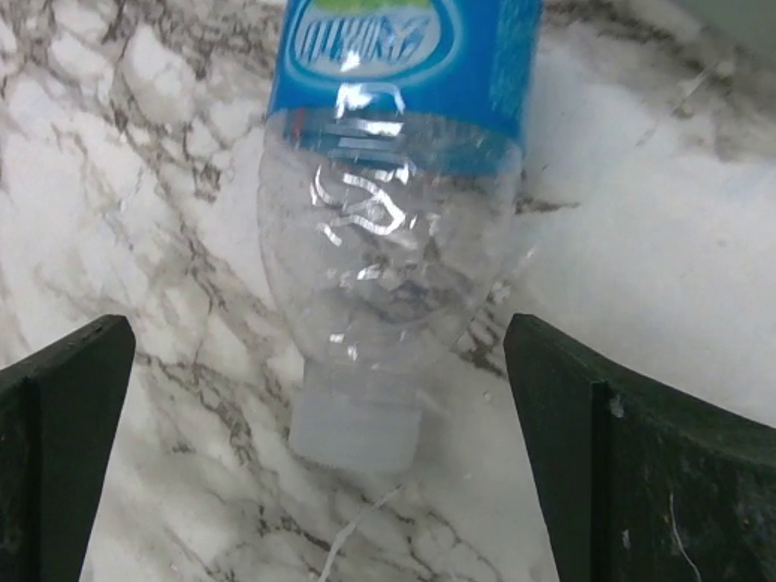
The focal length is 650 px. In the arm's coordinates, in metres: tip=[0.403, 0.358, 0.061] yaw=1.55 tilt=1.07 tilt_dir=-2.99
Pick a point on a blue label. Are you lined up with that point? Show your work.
Blue label: at (411, 6)
Where the gripper would land if lowered straight down: (314, 326)
Offset right in the picture ≈ 0.028 m
Offset up in the picture ≈ 0.065 m
Picture right, in the arm's axes = (cos(yaw), sin(yaw)) = (cos(1.55), sin(1.55)) = (0.021, 1.000)
Picture up, in the arm's axes = (-sin(yaw), cos(yaw)) = (-1.000, 0.021)
Move = offset right × picture right + offset up × picture up = 0.028 × (0.021, 1.000) + 0.065 × (-1.000, 0.021) = (-0.064, 0.029) m
Target = tip + move = (0.403, 0.358) + (-0.064, 0.029) = (0.339, 0.387) m
Distance to move = √((-0.064)² + 0.029²) = 0.070 m
Lined up (within 0.02 m)? 0.070 ≥ 0.02, so no
